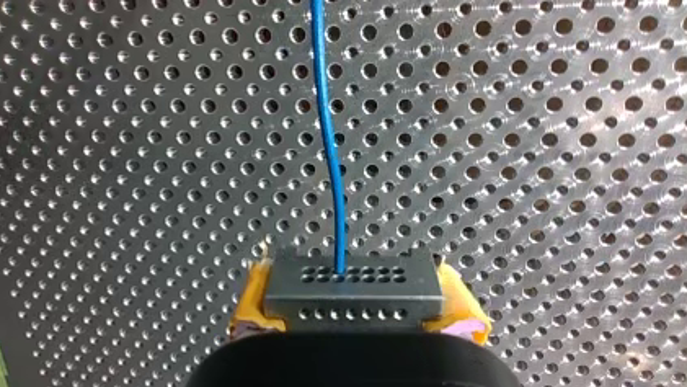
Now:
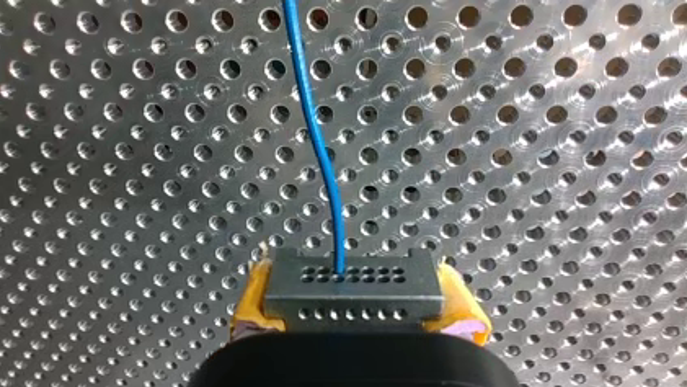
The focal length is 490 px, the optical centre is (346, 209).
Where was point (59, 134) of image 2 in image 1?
[208, 211]
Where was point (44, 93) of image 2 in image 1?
[203, 183]
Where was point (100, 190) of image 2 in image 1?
[231, 252]
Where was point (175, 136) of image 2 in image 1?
[293, 214]
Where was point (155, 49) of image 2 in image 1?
[287, 156]
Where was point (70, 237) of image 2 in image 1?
[202, 287]
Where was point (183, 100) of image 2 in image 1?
[302, 190]
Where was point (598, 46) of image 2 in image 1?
[605, 160]
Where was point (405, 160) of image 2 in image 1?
[463, 236]
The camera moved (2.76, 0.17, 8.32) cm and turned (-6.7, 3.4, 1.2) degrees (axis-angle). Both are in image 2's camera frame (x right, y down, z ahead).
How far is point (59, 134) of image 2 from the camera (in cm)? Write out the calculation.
Same point in image 1: (208, 211)
Lens distortion: small
Corrected for the turn = (208, 211) rotated by (6.7, -3.4, -1.2) degrees = (175, 156)
Parallax in x = 175 − 59 = 116 px
Pixels from centre = 175 − 346 = -171 px
Depth = (focal length × move right − pixels from centre × move ahead) / parallax = (490 × 2.76 − (-171) × 8.32) / 116 = (1352.4 − (-1422.72)) / 116 = 2775.12 / 116 = 23.9 cm
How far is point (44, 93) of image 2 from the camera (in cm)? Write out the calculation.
Same point in image 1: (203, 183)
Lens distortion: small
Corrected for the turn = (203, 183) rotated by (6.7, -3.4, -1.2) degrees = (168, 127)
Parallax in x = 168 − 44 = 124 px
Pixels from centre = 168 − 346 = -178 px
Depth = (focal length × move right − pixels from centre × move ahead) / parallax = (490 × 2.76 − (-178) × 8.32) / 124 = (1352.4 − (-1480.96)) / 124 = 2833.36 / 124 = 22.8 cm
